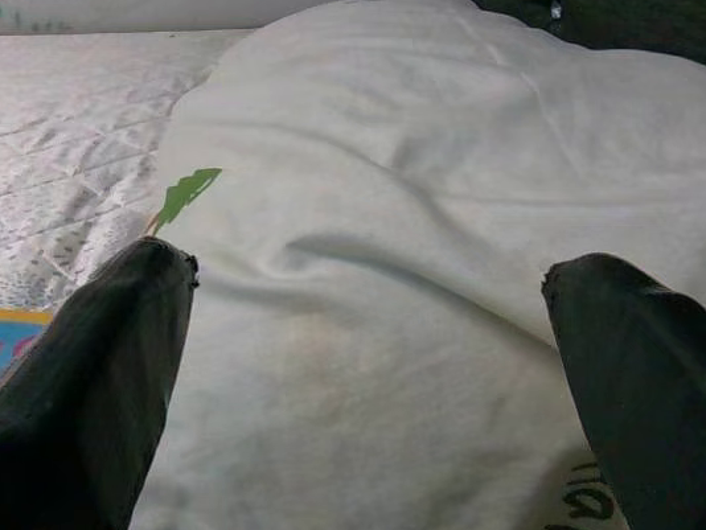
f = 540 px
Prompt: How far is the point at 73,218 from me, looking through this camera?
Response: The point at 73,218 sits about 0.490 m away.

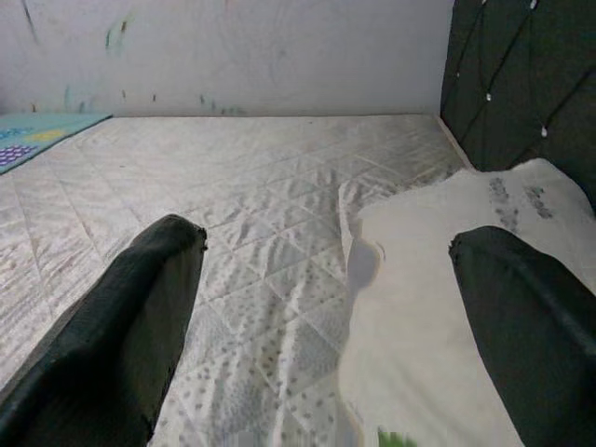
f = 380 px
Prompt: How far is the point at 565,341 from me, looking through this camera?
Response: The point at 565,341 sits about 0.063 m away.

